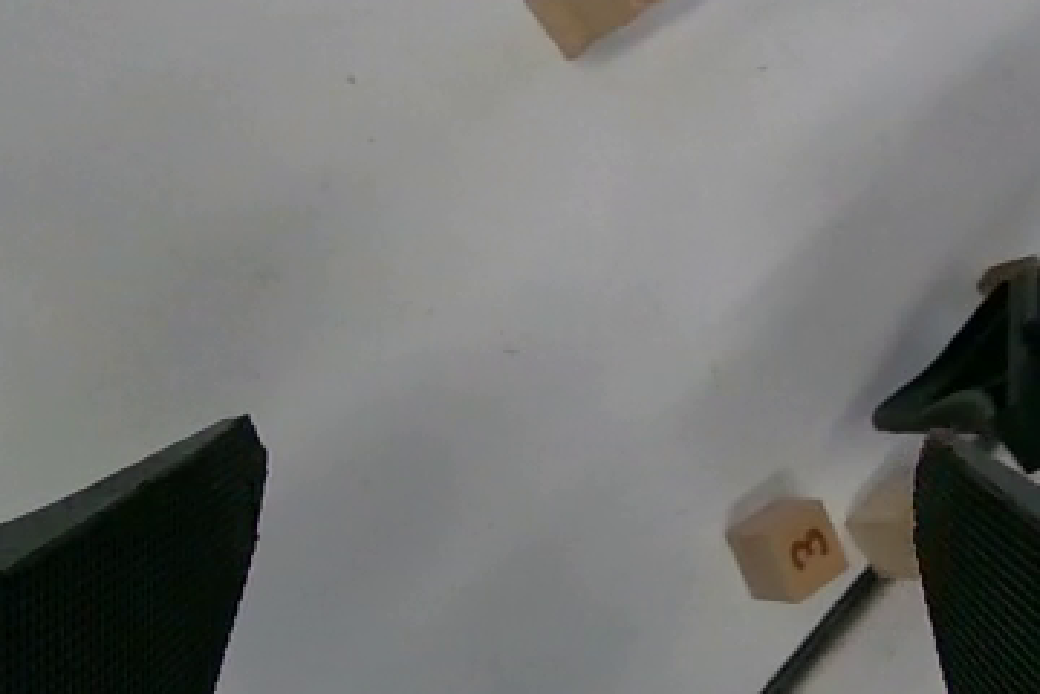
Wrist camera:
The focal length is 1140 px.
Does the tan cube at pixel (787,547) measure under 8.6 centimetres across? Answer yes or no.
yes
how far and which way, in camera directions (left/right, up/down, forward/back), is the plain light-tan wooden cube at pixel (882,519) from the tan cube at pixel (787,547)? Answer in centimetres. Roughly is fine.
4 centimetres right, 0 centimetres up, 4 centimetres forward
